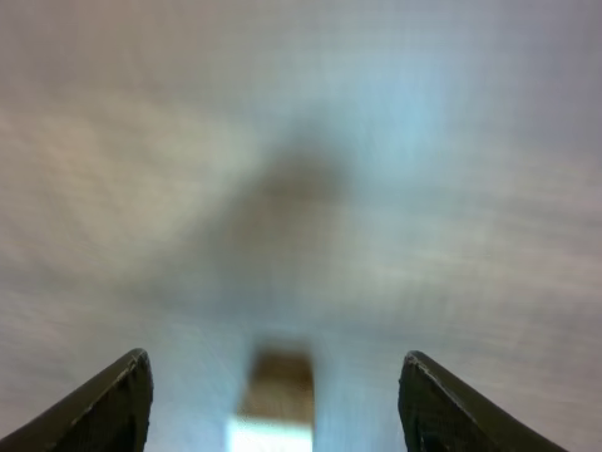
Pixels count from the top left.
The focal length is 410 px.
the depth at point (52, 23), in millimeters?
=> 166
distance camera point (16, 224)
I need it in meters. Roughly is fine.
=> 0.17
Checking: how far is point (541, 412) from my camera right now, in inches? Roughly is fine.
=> 7
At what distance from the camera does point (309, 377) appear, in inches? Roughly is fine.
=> 7
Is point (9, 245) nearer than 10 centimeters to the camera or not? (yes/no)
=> no
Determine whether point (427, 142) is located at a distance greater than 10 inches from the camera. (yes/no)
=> no
